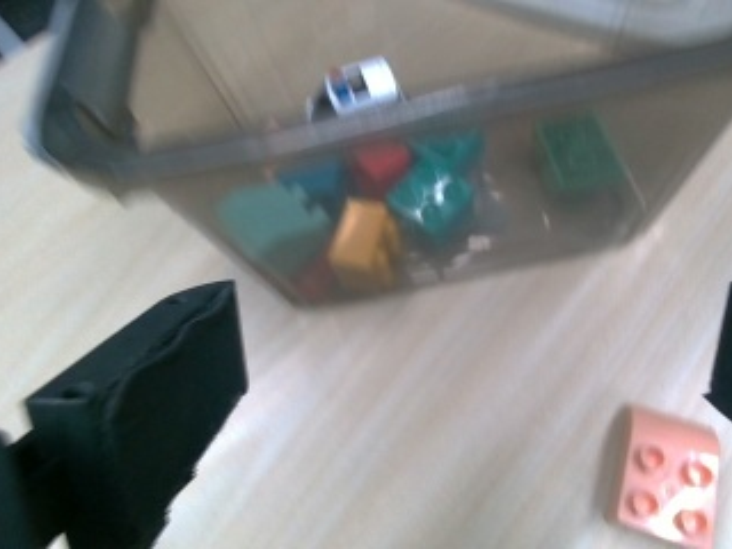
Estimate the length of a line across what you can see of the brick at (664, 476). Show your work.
Physical size ≈ 3.3 cm
Opposite edges: (620, 470), (718, 485)
Size in pixels = sqrt((718 - 620)^2 + (485 - 470)^2) = 99 px
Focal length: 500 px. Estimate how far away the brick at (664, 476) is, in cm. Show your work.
Distance from the camera = focal length * physical size / size in pixels = 500 * 3.3 / 99 = 16.7 cm
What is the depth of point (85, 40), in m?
0.158
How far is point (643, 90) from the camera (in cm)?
12.8
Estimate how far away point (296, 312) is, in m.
0.245
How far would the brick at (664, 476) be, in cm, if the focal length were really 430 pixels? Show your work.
Distance from the camera = focal length * physical size / size in pixels = 430 * 3.3 / 99 = 14.3 cm
